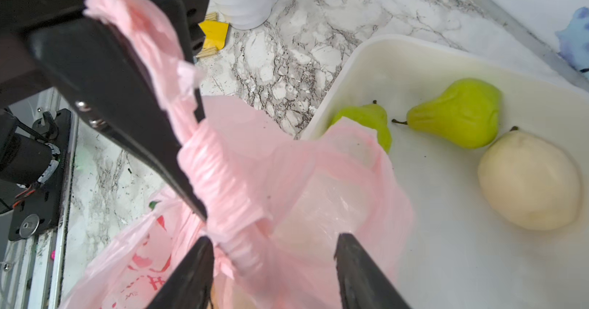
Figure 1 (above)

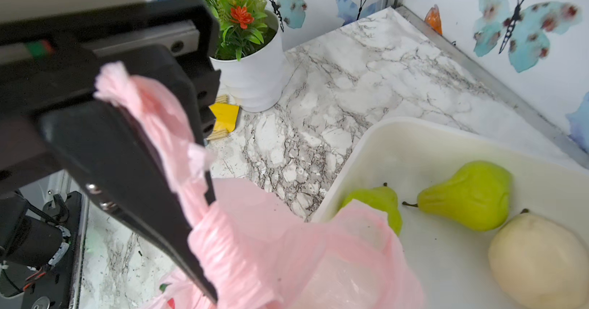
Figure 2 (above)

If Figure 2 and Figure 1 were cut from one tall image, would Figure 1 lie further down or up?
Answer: down
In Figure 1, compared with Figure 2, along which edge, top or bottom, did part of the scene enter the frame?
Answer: bottom
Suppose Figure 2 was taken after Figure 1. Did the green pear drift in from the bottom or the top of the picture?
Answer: the top
